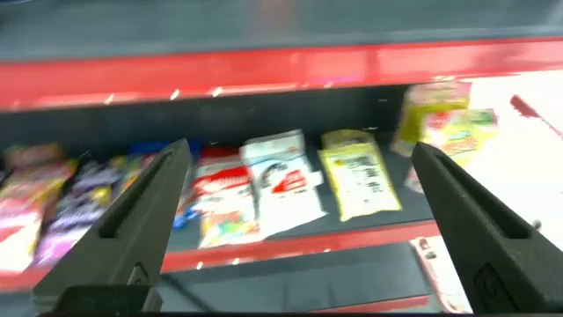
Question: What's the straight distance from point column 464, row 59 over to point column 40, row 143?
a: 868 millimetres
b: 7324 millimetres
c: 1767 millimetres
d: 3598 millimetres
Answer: a

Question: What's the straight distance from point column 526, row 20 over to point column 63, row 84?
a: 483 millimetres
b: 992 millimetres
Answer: a

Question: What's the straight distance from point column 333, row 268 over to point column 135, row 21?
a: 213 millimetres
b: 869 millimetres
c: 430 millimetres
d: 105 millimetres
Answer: b

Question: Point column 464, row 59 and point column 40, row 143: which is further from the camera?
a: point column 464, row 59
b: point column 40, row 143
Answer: b

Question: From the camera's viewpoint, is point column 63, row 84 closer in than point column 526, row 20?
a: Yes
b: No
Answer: a

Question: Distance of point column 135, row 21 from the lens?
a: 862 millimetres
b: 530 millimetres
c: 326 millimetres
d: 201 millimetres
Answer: c

